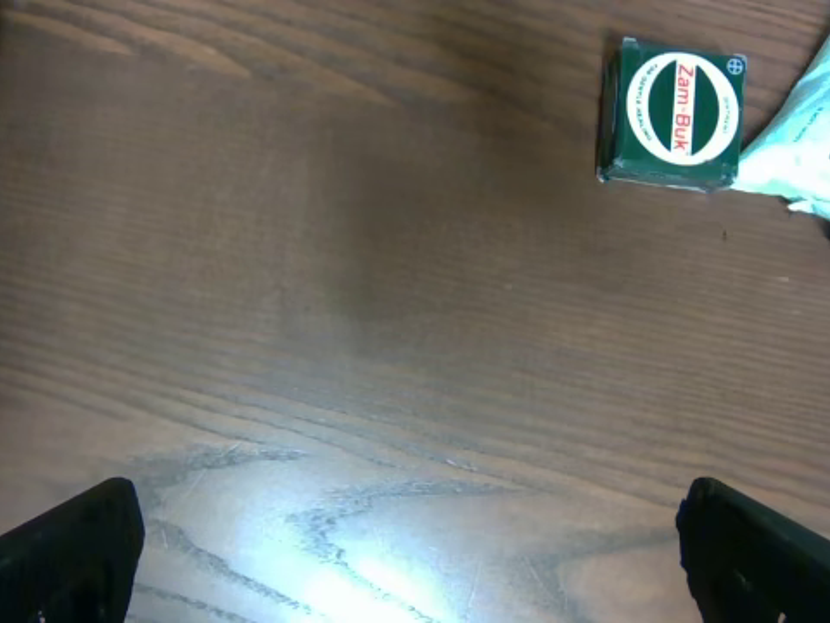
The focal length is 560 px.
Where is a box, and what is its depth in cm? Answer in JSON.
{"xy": [671, 92], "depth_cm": 26.3}
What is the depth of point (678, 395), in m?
0.284
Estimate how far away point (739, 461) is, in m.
0.283
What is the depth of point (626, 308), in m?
0.286
